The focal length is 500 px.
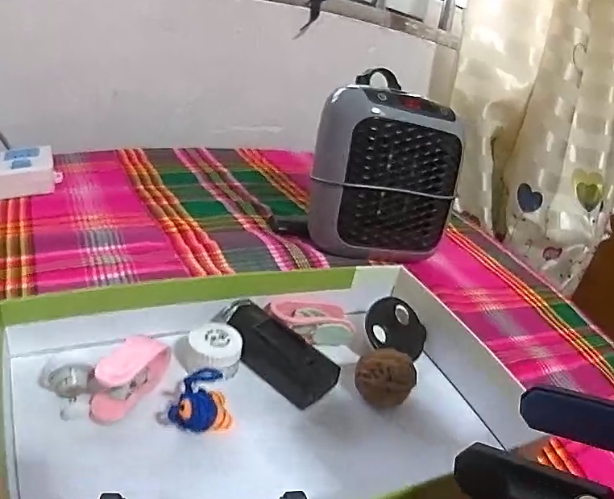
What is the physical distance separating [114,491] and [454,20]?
0.82 m

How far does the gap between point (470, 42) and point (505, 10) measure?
87 mm

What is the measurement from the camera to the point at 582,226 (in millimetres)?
819

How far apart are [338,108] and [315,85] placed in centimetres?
37.3

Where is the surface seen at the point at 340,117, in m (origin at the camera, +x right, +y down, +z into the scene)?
(0.026, -0.093, 0.339)

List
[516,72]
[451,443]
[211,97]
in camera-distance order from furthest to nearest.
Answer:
[516,72] > [211,97] > [451,443]

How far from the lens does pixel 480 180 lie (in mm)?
808

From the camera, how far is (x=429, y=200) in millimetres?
372

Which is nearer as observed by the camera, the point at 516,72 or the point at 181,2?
the point at 181,2

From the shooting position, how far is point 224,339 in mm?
234

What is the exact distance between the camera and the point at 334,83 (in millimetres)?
696

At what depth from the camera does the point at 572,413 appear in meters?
0.16

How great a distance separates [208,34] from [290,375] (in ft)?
1.64

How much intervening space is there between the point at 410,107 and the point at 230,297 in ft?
0.63

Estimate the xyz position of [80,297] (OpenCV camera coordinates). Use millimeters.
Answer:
(-108, 20, 220)

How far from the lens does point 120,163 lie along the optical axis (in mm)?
493

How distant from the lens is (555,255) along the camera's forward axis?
860 millimetres

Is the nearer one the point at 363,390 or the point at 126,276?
the point at 363,390

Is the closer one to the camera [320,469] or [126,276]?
[320,469]

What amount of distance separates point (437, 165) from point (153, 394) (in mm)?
259

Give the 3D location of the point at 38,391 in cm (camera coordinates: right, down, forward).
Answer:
(-12.3, 6.2, 19.7)

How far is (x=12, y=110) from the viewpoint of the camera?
1.646ft

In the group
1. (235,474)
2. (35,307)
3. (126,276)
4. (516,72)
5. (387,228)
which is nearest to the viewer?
(235,474)
